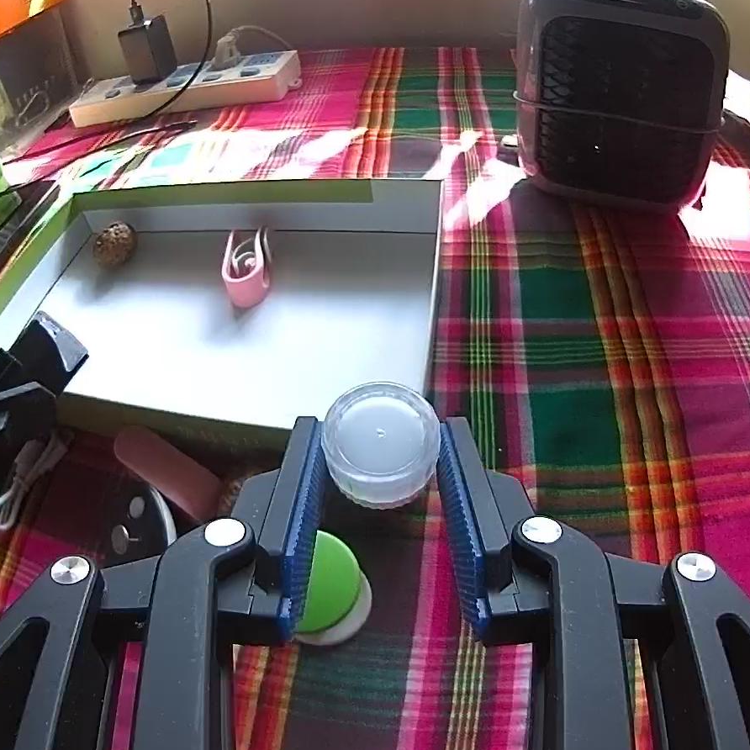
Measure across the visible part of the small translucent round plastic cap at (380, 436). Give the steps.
Actual size ≈ 3.0 cm
Endpoints: (380, 382), (380, 508)
Size in pixels = 508 - 382 = 126 px
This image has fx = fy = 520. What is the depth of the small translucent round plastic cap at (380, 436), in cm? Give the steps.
Distance = focal length · actual size / size in pixels = 520 · 3.0 / 126 = 12.4 cm
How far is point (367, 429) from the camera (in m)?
0.115
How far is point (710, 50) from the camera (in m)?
0.196
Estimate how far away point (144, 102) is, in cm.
45.5
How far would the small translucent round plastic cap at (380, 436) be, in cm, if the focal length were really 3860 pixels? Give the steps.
Distance = focal length · actual size / size in pixels = 3860 · 3.0 / 126 = 91.9 cm
